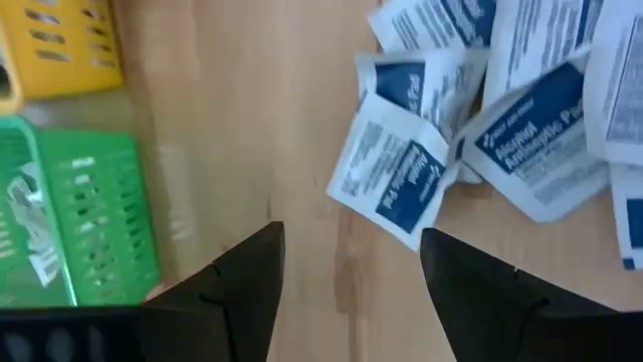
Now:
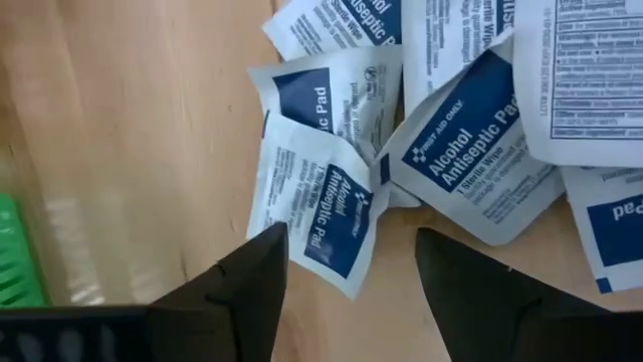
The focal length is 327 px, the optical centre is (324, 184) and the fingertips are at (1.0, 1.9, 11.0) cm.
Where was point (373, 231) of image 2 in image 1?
[439, 199]
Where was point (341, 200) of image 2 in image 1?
[415, 171]
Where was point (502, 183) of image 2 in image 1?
[556, 172]
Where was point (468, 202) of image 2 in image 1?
[523, 184]
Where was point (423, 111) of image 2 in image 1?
[499, 105]
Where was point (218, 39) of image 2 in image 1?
[327, 24]
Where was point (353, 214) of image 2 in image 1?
[423, 183]
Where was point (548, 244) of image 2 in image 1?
[585, 226]
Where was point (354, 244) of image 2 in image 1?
[419, 208]
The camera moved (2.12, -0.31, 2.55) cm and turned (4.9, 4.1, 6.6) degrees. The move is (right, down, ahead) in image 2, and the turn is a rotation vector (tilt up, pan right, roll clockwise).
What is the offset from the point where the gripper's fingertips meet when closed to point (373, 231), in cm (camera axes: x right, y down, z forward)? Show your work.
Same point in image 1: (439, 199)
Lens distortion: small
With the camera's turn undone = (439, 199) rotated by (-4.9, -4.1, -6.6) degrees = (416, 215)
Shift in x = 416 − 373 = 43 px
Pixels from centre = 416 − 324 = 92 px
Depth = (focal length × move right − pixels from centre × move ahead) ÷ shift = (327 × 2.12 − 92 × 2.55) ÷ 43 = (693.24 − 234.6) ÷ 43 = 458.64 ÷ 43 = 10.7 cm
Right of the camera = (x − centre x) × depth ÷ focal length = (373 − 324) × 10.7 ÷ 327 = 1.6 cm
Down from the camera = (y − centre y) × depth ÷ focal length = (231 − 184) × 10.7 ÷ 327 = 1.5 cm
Offset = (right, down, depth) − fingertips = (1.6, 1.5, 10.7) − (1.0, 1.9, 11.0) = (0.6, -0.4, -0.3) cm
Would the fingertips close on that exact spot? yes
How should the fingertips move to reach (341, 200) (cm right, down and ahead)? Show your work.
Same point in image 1: (415, 171)
Lens distortion: small
With the camera's turn undone = (415, 171) rotated by (-4.9, -4.1, -6.6) degrees = (390, 190)
Shift in x = 390 − 341 = 49 px
Pixels from centre = 390 − 324 = 66 px
Depth = (focal length × move right − pixels from centre × move ahead) ÷ shift = (327 × 2.12 − 66 × 2.55) ÷ 49 = (693.24 − 168.3) ÷ 49 = 524.94 ÷ 49 = 10.7 cm
Right of the camera = (x − centre x) × depth ÷ focal length = (341 − 324) × 10.7 ÷ 327 = 0.6 cm
Down from the camera = (y − centre y) × depth ÷ focal length = (200 − 184) × 10.7 ÷ 327 = 0.5 cm
Offset = (right, down, depth) − fingertips = (0.6, 0.5, 10.7) − (1.0, 1.9, 11.0) = (-0.4, -1.4, -0.3) cm
Would the fingertips close on that exact spot? maybe
